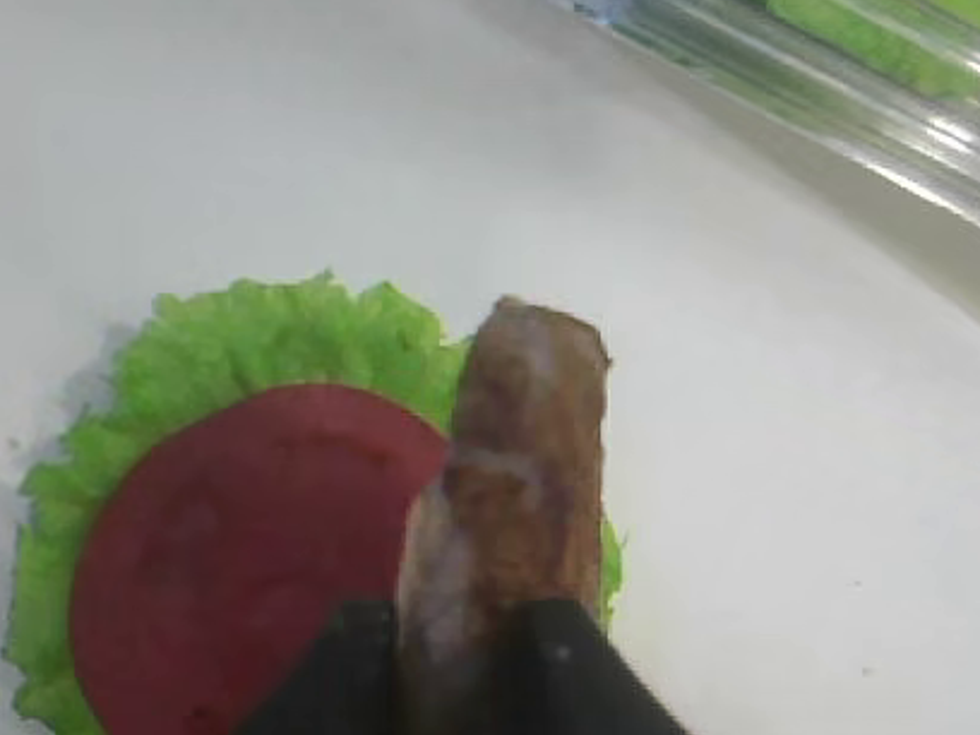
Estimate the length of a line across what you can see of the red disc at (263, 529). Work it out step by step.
Real span ≈ 7.8 cm
Opposite edges: (80, 684), (405, 410)
Span in pixels = √((405 − 80)² + (684 − 410)²) = 425 px
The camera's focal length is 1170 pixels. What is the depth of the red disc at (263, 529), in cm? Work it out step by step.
Distance = focal length × real span / span in pixels = 1170 × 7.8 / 425 = 21.5 cm
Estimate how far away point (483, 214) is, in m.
0.260
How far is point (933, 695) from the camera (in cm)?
26.3
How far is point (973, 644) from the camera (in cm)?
26.6
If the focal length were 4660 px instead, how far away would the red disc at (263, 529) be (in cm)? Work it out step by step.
Distance = focal length × real span / span in pixels = 4660 × 7.8 / 425 = 85.5 cm
